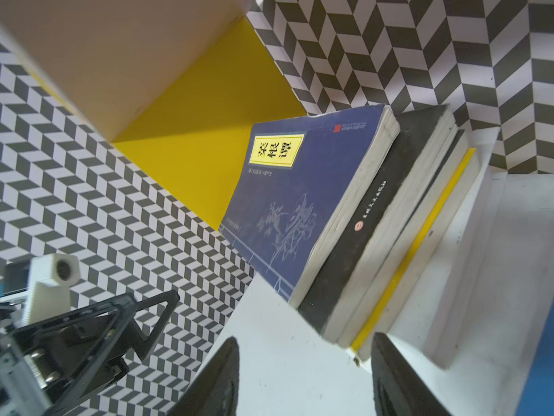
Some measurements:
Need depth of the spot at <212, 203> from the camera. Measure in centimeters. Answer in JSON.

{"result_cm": 29.2}

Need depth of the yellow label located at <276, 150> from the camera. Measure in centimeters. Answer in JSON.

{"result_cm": 25.4}

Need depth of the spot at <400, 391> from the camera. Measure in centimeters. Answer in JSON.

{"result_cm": 6.0}

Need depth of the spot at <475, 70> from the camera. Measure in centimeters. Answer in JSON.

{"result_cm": 24.3}

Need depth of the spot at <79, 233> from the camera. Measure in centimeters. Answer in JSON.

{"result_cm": 47.0}

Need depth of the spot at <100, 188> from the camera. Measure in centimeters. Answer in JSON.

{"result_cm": 48.5}

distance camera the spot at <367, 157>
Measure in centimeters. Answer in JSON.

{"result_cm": 16.7}

